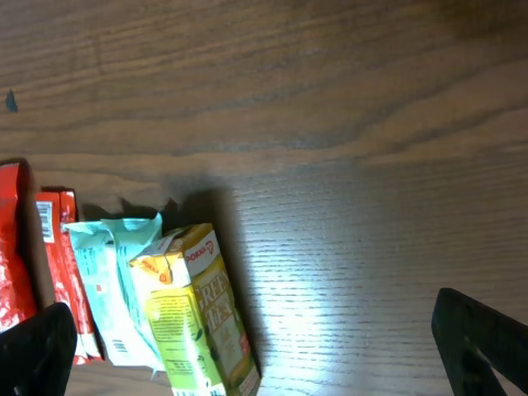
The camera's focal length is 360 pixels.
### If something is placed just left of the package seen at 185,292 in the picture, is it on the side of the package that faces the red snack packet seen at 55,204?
yes

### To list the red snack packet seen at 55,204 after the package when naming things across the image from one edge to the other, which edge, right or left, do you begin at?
right

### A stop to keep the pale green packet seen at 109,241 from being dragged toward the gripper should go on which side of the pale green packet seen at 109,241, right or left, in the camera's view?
right

